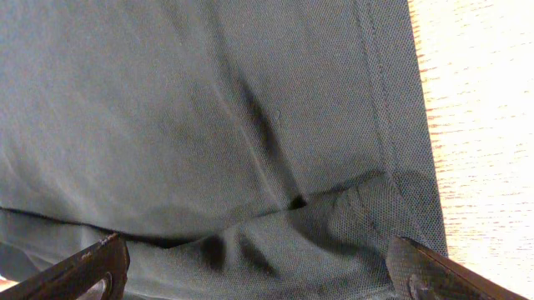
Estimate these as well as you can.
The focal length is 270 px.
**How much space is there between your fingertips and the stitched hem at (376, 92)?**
3 in.

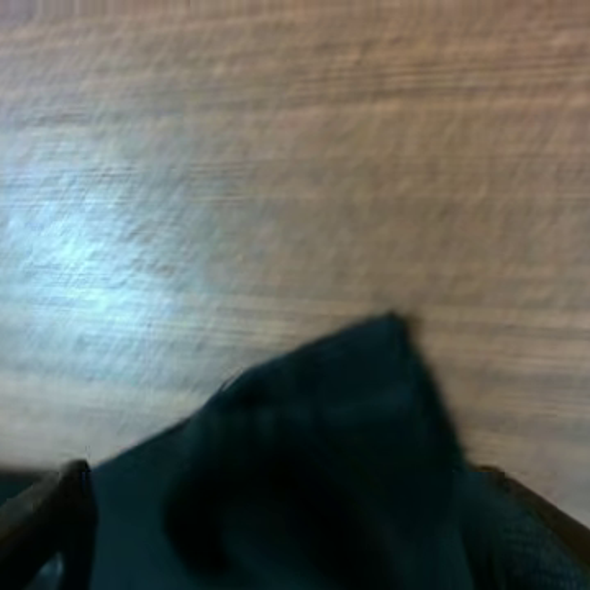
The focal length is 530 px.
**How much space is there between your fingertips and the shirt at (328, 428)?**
1 in.

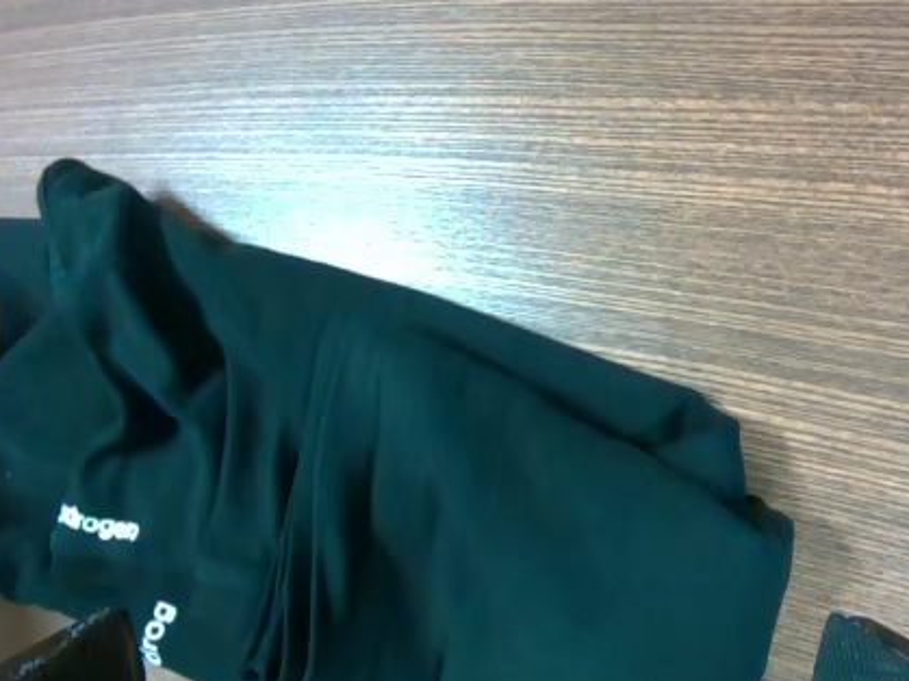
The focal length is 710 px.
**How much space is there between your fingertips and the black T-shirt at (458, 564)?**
6 in.

